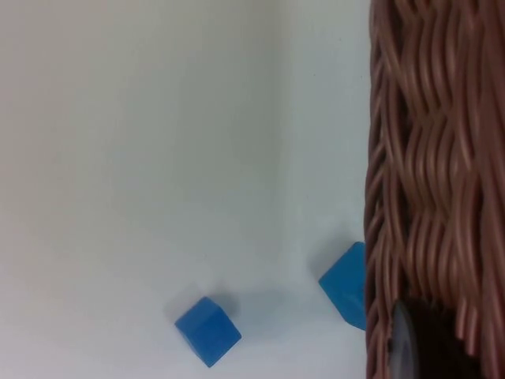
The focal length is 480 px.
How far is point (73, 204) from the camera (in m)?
0.305
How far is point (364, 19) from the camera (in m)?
0.398
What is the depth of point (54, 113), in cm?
29.7
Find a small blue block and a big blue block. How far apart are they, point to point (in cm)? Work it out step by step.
Small blue block: pixel (206, 327), depth: about 32.4 cm
Big blue block: pixel (342, 282), depth: about 38.1 cm
Difference across the image: about 10.3 cm
Depth difference = 38.1 - 32.4 = 5.7 cm
Straight-line distance = sqrt(difference across the image^2 + depth difference^2) = sqrt(10.3^2 + 5.7^2) = 11.8 cm
